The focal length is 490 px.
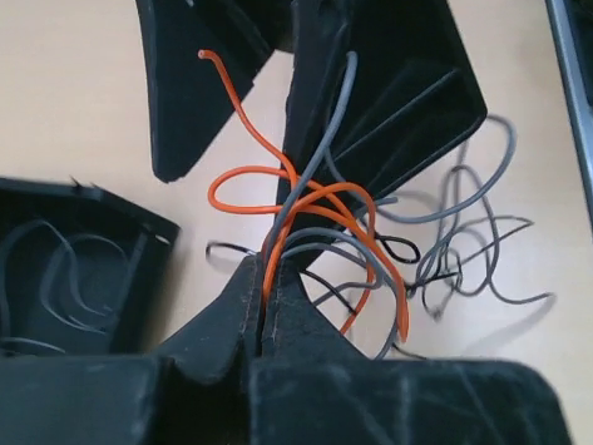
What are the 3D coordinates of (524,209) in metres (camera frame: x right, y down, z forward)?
(0.169, -0.009, 0.365)

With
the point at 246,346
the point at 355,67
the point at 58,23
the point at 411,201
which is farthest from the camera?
the point at 58,23

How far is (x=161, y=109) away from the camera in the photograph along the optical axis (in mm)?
199

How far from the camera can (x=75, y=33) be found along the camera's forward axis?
49.5cm

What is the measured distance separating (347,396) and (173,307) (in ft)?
1.15

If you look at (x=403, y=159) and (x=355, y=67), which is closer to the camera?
(x=355, y=67)

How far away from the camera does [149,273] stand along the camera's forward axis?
1.129ft

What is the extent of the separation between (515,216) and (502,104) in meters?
0.10

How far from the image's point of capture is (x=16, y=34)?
0.51 m

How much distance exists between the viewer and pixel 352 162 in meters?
0.15

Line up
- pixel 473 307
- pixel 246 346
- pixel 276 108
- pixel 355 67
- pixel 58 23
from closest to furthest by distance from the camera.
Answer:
pixel 246 346 → pixel 355 67 → pixel 473 307 → pixel 276 108 → pixel 58 23

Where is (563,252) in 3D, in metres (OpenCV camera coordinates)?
(0.190, 0.021, 0.349)

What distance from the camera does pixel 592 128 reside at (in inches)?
15.02

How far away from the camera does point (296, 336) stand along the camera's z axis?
0.285 ft

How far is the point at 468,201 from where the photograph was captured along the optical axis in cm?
36.8

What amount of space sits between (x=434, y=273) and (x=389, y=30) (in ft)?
0.81

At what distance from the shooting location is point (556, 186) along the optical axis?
14.54 inches

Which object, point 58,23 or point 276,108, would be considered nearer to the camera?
point 276,108

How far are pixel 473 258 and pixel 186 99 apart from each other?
0.24 m

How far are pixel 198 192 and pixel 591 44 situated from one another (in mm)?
346

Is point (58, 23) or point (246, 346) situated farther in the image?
point (58, 23)

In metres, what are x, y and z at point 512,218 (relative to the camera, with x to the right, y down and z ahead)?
(0.159, -0.003, 0.363)

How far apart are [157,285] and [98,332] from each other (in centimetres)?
6.1
